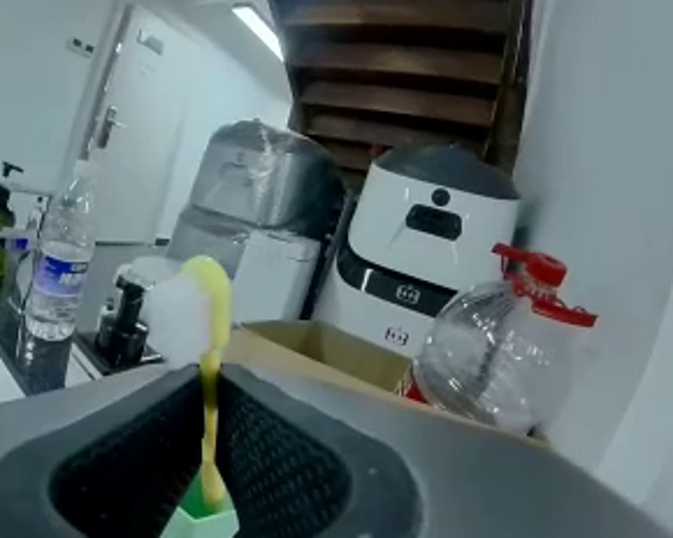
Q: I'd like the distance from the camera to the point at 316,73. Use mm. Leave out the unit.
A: 1957
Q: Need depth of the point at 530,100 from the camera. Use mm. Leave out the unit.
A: 1707
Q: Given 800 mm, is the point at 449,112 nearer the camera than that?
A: nope
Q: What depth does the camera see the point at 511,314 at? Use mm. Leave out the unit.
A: 586
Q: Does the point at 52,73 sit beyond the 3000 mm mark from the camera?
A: nope
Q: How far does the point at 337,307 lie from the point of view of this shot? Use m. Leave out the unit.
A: 1.159
